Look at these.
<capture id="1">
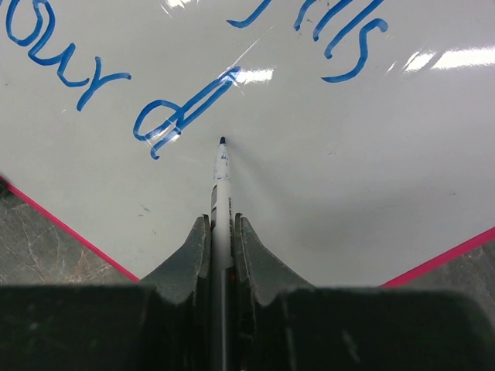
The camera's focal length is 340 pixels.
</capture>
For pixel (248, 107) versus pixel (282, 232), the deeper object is pixel (282, 232).
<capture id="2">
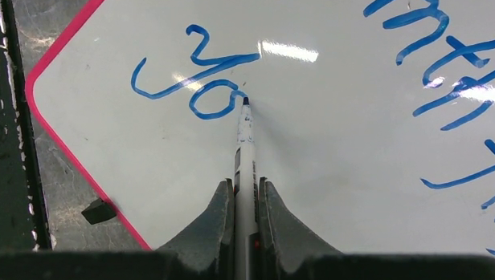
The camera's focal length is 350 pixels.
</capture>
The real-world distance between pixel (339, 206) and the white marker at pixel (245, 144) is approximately 7 centimeters.
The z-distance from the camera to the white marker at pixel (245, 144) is 16 centimeters.
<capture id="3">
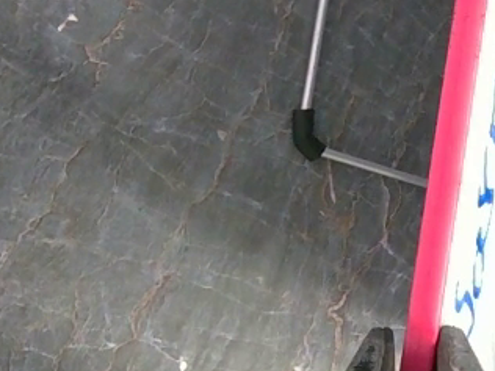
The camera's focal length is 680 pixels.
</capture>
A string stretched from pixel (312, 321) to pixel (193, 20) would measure 15 centimeters.
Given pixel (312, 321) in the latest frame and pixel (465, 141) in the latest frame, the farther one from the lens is pixel (312, 321) in the latest frame.
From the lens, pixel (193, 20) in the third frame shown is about 32 centimeters away.
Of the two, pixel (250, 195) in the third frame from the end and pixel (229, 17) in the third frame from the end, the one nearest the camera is pixel (229, 17) in the third frame from the end.
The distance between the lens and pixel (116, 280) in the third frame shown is 31 centimeters.
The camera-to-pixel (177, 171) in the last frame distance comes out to 32 centimeters.
